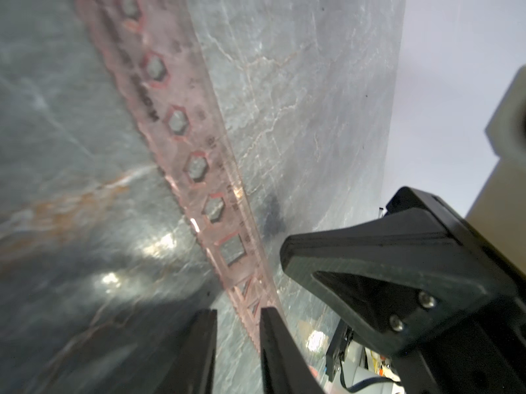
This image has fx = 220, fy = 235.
Describe the move, relative to the hand, that would put the fingertips at the brownish-red straight ruler seen at (x=142, y=33). [cm] Round it. Write numbers in words.

left: two centimetres, up: ten centimetres, forward: one centimetre

